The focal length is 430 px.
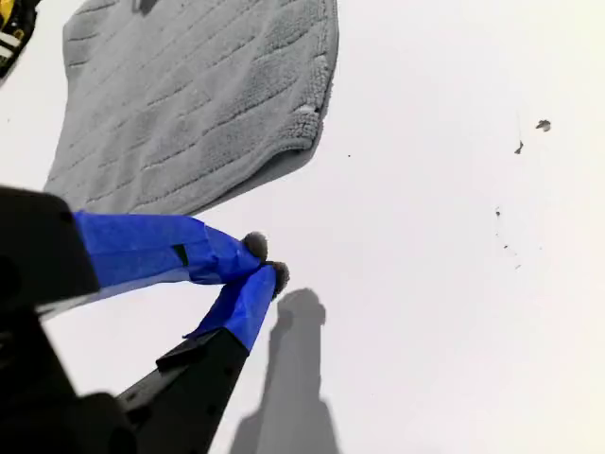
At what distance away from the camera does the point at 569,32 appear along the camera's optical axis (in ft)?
0.406

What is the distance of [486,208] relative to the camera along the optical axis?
0.402 ft

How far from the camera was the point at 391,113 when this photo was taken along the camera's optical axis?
0.155 metres

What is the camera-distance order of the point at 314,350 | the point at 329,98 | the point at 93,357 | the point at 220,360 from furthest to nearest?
the point at 93,357 > the point at 329,98 > the point at 314,350 > the point at 220,360

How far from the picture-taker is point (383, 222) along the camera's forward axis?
0.143 meters

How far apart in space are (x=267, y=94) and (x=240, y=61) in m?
0.037

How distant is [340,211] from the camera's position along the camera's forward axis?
0.156m

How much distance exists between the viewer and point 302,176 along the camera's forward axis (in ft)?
0.572

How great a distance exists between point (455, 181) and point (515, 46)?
0.046m

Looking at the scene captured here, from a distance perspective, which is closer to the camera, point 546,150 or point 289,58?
point 546,150

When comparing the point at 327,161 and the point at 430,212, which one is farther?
the point at 327,161

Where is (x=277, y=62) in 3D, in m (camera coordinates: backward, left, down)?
(-0.201, 0.013, -0.077)

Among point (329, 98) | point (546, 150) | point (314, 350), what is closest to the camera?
point (546, 150)

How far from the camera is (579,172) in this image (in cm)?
11.0

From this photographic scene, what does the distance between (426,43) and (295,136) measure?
60 millimetres

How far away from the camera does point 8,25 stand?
0.708 m

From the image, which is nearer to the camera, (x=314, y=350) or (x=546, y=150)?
(x=546, y=150)

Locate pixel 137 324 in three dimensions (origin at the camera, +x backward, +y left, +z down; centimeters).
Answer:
(-21.6, 8.5, 5.0)

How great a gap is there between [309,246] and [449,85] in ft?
0.242

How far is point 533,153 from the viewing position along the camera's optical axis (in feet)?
0.390

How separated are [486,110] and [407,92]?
31 millimetres

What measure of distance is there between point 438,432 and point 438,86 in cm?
10.8

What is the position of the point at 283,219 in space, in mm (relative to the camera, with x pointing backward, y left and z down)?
(-174, 9, -3)
